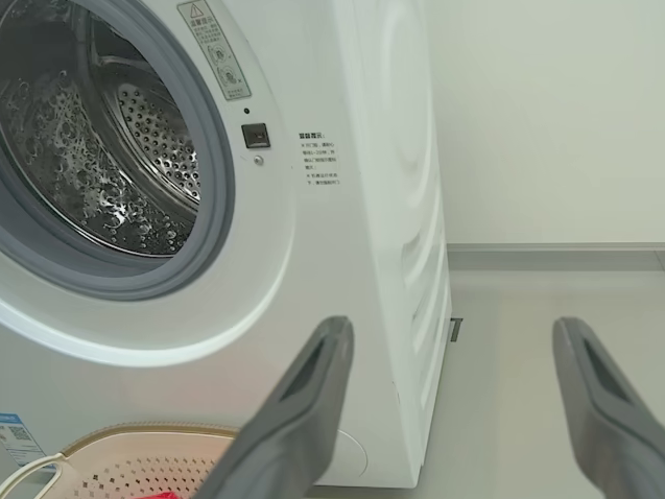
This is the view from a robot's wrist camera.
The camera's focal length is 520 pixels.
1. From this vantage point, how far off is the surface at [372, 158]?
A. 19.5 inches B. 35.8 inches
A.
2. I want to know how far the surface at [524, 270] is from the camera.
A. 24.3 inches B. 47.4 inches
B.
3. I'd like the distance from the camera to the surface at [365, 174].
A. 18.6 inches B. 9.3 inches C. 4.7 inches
A.
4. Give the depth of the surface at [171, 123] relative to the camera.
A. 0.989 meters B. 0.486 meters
A.
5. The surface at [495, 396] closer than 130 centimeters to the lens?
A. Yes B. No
A.
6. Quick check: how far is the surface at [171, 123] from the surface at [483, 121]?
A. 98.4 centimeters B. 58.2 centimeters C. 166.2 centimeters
B.
